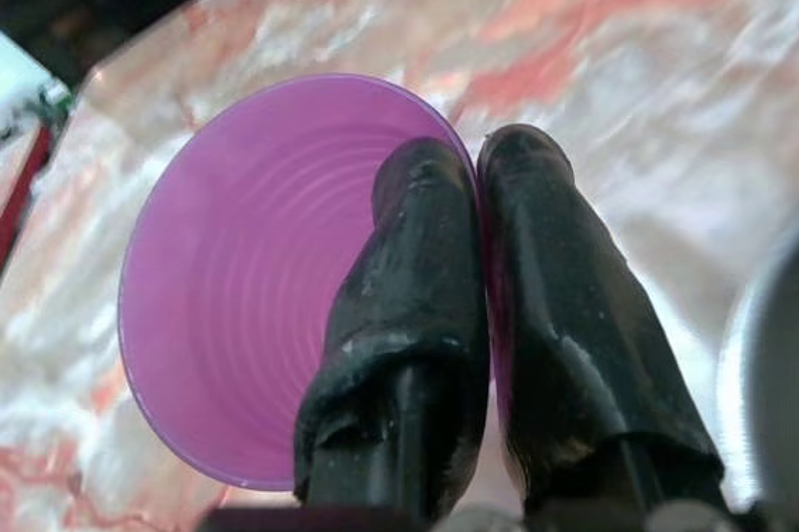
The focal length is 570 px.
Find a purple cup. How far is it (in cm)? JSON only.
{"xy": [256, 223], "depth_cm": 13.3}
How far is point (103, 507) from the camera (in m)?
0.26
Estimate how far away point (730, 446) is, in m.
0.14
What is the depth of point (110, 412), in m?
0.30
